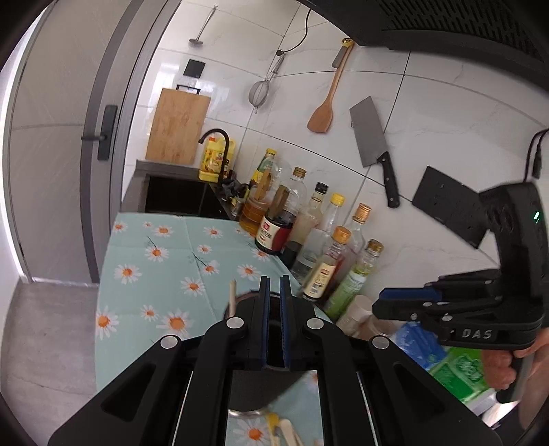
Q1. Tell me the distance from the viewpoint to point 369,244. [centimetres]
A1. 40.1 cm

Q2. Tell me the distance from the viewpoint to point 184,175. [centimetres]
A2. 97.5 cm

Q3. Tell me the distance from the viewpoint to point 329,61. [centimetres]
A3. 55.3 cm

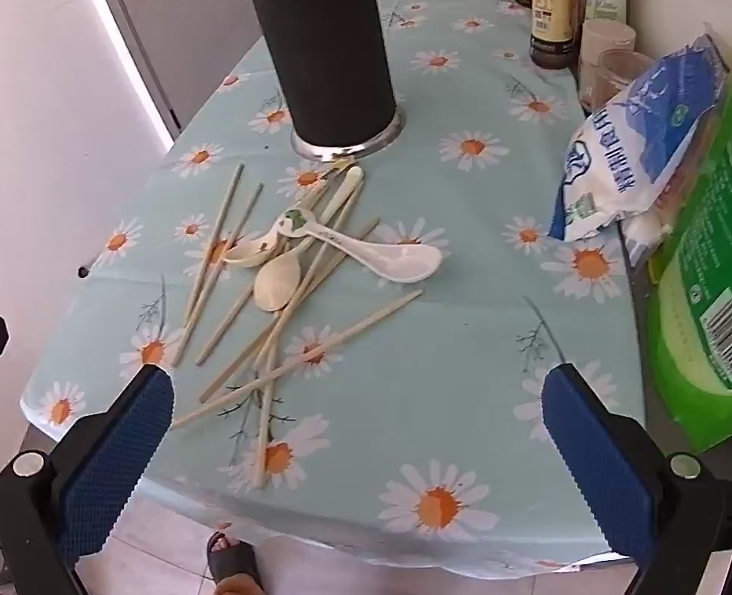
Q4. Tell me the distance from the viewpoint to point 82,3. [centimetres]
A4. 120.1 cm

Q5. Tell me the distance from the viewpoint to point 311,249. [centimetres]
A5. 35.5 cm

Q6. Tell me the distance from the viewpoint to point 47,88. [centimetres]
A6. 117.9 cm

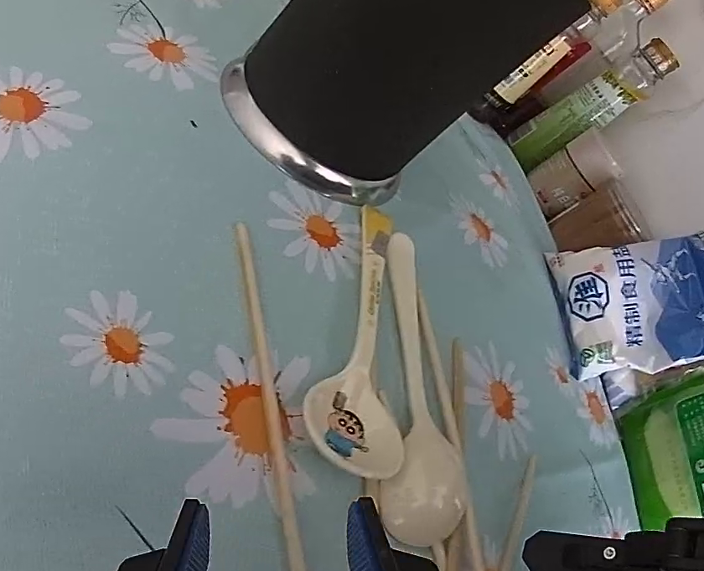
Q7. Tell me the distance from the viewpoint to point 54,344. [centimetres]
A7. 13.9 cm

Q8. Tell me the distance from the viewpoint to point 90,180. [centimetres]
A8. 17.8 cm

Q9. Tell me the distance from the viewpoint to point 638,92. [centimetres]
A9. 41.2 cm

